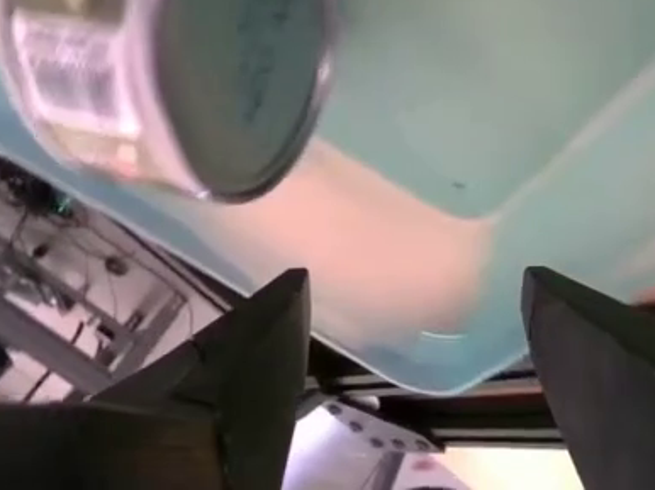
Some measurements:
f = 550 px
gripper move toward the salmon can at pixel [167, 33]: 5 cm to the left, then 5 cm up, then 0 cm forward.
